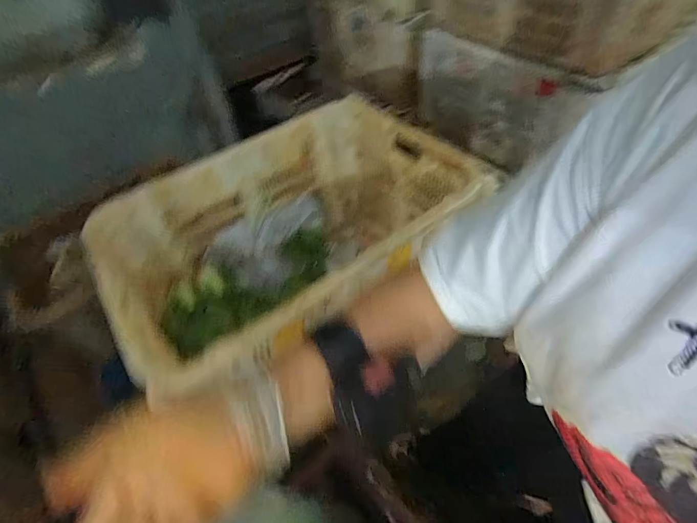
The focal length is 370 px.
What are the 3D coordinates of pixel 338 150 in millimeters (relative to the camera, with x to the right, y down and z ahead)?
(-27, -296, 986)

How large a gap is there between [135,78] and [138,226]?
38.36 inches

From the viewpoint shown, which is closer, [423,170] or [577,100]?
[423,170]

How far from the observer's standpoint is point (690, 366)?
17.1cm

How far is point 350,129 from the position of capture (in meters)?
0.941

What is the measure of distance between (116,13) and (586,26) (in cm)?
137.3

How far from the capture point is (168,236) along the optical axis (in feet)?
2.708

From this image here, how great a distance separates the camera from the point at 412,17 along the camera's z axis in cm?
132.2

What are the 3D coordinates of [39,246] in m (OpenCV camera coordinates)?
(-0.949, -0.045, 1.132)

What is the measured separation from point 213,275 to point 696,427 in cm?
88.9

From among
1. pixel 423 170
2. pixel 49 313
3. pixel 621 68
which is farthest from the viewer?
pixel 49 313

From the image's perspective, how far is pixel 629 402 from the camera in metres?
0.193

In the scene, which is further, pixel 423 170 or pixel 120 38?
pixel 120 38

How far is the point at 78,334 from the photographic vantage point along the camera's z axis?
3.730 feet

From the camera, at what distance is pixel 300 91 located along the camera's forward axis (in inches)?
86.66

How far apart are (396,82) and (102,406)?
1665 millimetres

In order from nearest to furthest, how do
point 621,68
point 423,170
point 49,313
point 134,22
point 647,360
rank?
point 647,360
point 423,170
point 621,68
point 49,313
point 134,22

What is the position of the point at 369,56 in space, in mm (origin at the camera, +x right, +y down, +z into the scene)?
(86, -826, 1487)

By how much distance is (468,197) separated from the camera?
665 millimetres

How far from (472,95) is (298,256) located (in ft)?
2.684

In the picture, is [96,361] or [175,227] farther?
[96,361]

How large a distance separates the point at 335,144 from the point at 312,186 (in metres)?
0.128

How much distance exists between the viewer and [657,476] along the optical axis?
7.42 inches
